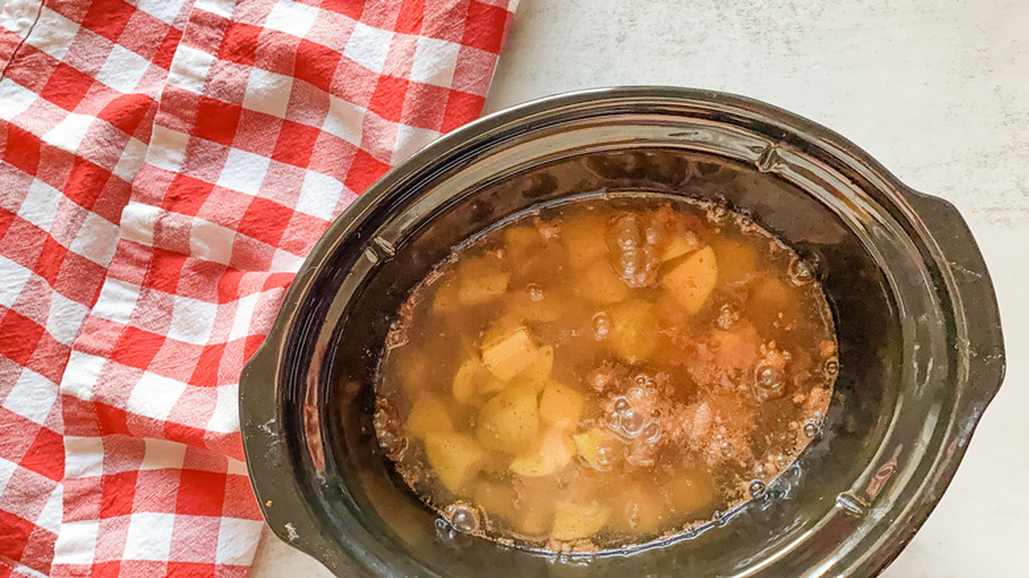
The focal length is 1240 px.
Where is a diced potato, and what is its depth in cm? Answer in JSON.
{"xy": [693, 280], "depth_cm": 62.5}
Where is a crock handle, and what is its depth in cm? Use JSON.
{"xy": [967, 300], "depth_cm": 55.4}
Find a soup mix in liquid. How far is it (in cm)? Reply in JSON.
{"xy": [604, 372], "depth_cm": 63.0}
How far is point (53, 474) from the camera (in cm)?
65.5
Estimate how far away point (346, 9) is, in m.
0.653
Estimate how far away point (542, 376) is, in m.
0.629
